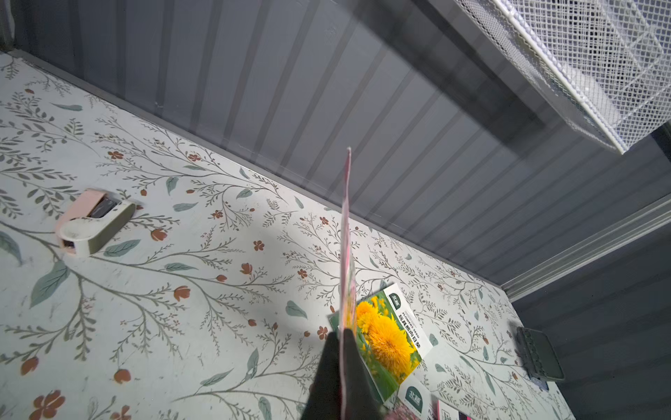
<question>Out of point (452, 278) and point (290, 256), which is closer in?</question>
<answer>Point (290, 256) is the nearer one.</answer>
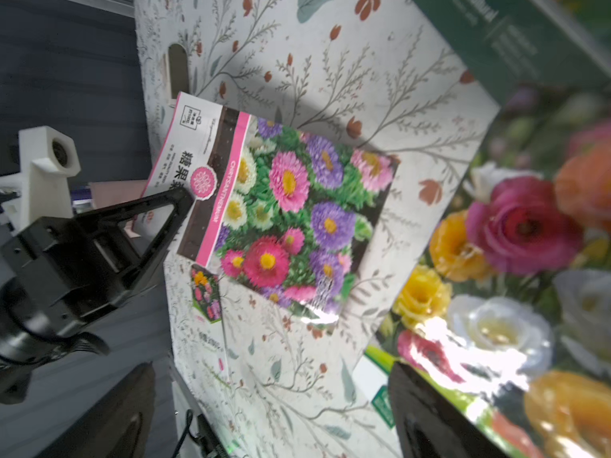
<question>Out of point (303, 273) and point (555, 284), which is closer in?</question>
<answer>Point (555, 284) is the nearer one.</answer>
